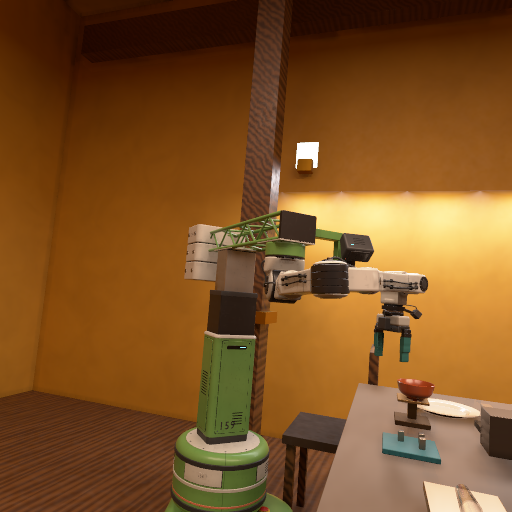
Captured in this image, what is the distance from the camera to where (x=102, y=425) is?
3.117m

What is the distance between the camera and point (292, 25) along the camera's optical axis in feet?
10.775

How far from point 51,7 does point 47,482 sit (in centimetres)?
420.7

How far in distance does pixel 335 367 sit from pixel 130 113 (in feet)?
10.098

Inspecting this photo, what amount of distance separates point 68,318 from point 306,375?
239.0 centimetres

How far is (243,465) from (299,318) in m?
1.764

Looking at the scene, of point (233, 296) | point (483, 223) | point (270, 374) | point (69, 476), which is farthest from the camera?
point (270, 374)

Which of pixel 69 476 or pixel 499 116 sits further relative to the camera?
pixel 499 116

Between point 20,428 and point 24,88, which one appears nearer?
point 20,428

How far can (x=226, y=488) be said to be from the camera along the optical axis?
1.480 m

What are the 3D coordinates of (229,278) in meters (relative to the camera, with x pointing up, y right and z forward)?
(-0.096, -0.113, 1.693)

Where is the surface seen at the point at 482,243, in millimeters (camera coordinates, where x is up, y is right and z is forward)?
(90, 1630, 2855)

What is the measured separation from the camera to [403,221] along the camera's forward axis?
3038 mm

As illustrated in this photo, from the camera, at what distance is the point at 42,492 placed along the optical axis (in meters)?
2.077

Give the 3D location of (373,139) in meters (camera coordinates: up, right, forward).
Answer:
(0.934, 0.942, 3.181)

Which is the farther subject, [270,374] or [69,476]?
[270,374]

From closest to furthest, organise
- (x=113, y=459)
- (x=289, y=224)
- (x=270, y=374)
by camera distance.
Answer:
(x=289, y=224) < (x=113, y=459) < (x=270, y=374)

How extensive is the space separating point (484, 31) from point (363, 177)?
1401 millimetres

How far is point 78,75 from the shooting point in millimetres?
4221

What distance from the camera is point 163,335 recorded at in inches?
139.94

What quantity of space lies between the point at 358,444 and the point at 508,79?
120.93 inches

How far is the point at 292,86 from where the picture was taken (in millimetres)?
3450

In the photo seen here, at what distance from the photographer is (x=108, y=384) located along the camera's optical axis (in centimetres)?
367.0
